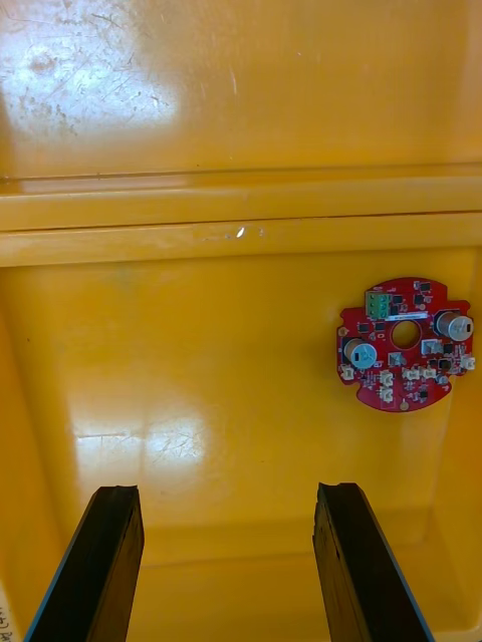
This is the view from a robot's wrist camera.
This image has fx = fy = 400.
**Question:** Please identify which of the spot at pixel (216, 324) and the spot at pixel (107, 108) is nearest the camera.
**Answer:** The spot at pixel (107, 108) is the nearer one.

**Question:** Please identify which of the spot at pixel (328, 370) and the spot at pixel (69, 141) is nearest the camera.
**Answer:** The spot at pixel (69, 141) is the nearer one.

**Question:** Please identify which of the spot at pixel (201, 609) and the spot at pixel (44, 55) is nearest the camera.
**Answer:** The spot at pixel (44, 55) is the nearer one.

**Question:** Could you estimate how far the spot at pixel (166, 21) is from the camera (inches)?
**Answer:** 7.8 inches or so.

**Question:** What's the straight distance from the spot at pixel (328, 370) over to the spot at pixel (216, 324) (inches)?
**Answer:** approx 3.3 inches

